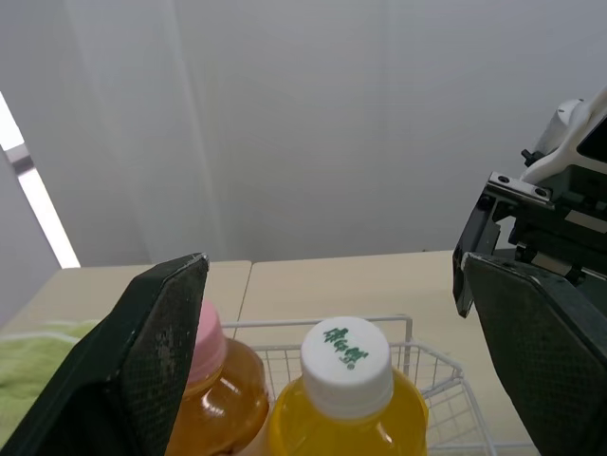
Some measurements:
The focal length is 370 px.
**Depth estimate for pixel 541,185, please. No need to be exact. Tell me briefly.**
Maybe 7 in.

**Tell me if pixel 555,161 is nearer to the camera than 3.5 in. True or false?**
False

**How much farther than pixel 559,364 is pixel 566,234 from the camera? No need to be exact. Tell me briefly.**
Roughly 5 in.

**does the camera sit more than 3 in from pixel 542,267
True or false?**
True

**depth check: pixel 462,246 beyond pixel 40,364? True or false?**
False

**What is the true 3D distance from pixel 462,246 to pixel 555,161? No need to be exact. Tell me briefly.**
Close to 2 in.

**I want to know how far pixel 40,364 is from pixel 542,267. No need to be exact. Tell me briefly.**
About 21 in apart.

